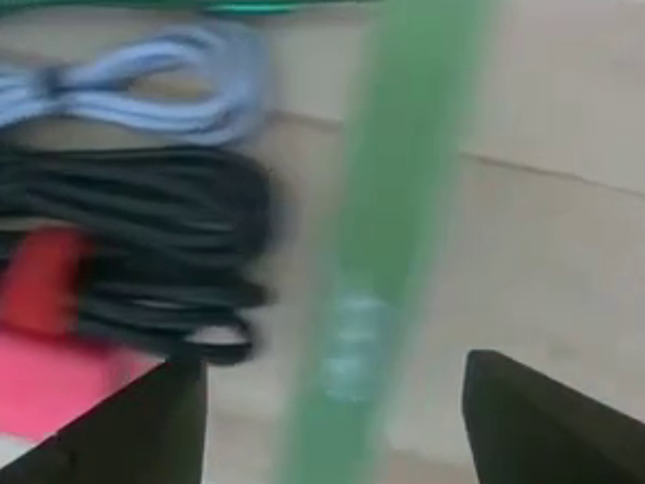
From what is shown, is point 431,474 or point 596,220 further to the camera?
point 431,474

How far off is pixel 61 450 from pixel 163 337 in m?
0.115

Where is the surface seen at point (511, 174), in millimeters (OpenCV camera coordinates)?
(49, -18, 189)

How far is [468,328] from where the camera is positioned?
20.5 cm

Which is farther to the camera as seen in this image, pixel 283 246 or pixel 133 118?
pixel 283 246

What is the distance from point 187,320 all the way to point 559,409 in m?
0.116

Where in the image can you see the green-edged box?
[376,272]

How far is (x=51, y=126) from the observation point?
7.46 inches

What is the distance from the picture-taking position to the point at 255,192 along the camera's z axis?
181 mm

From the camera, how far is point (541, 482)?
84 mm

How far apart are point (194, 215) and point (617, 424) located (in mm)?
121

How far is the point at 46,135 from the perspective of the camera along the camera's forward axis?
0.190m

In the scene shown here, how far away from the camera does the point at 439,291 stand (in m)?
0.202

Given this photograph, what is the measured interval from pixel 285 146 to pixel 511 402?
4.60 inches

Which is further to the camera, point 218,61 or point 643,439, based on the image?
point 218,61

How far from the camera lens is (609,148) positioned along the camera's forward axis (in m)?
0.184

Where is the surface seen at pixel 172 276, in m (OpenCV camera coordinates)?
(-0.040, 0.009, 0.184)

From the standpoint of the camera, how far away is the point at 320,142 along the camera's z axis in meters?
0.191
